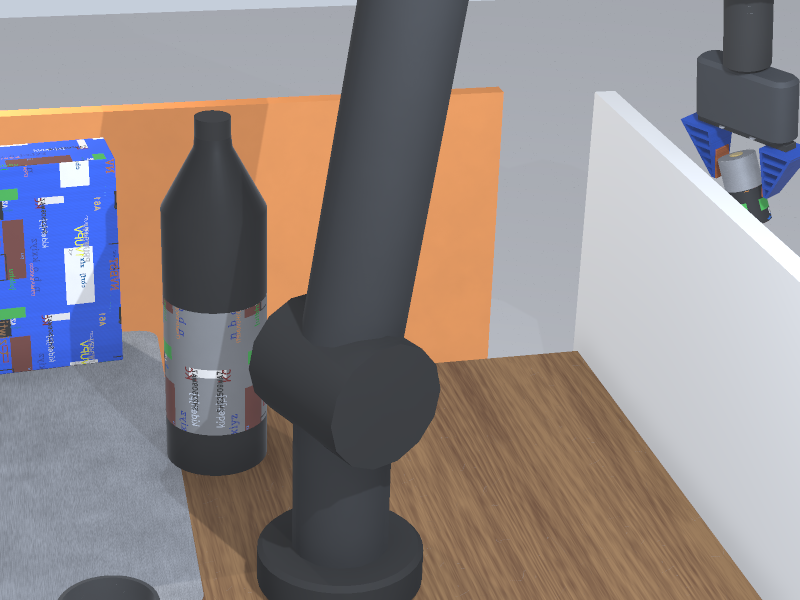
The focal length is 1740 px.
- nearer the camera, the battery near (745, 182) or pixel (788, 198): battery near (745, 182)
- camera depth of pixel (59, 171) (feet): 5.2
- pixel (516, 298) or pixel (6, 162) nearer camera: pixel (6, 162)
